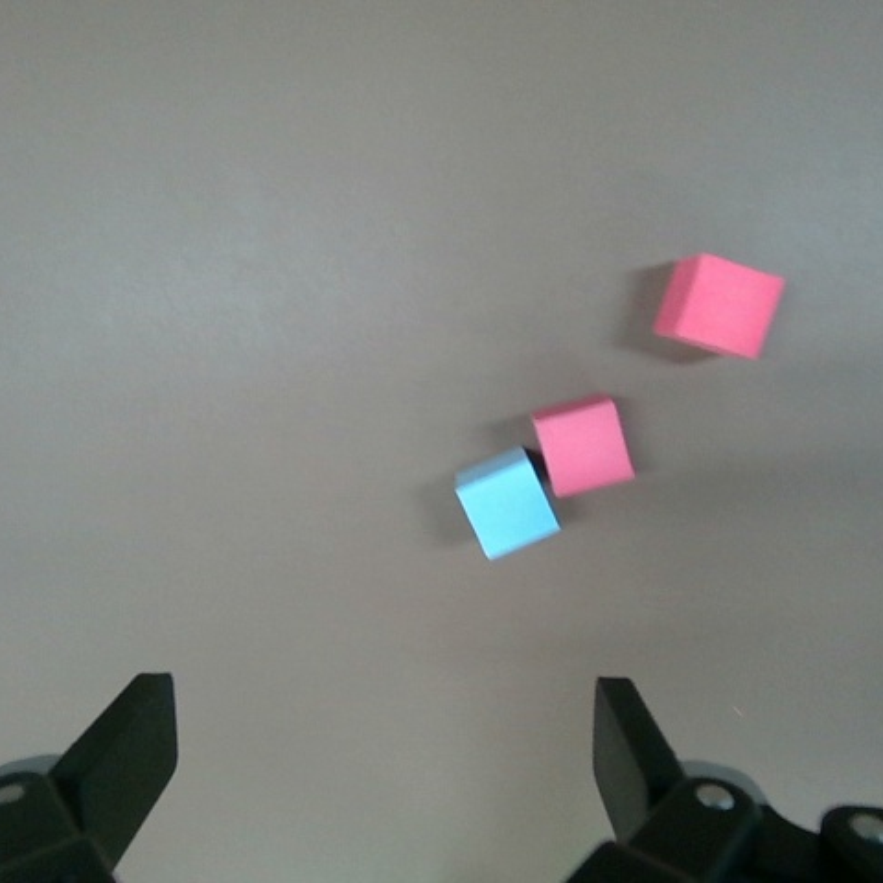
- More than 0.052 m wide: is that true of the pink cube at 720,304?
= Yes.
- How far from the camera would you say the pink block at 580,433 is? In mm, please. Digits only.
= 530
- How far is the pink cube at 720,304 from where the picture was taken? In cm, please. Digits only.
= 50.9
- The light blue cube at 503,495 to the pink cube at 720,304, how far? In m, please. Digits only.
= 0.209
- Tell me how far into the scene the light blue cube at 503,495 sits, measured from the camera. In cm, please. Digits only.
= 54.0
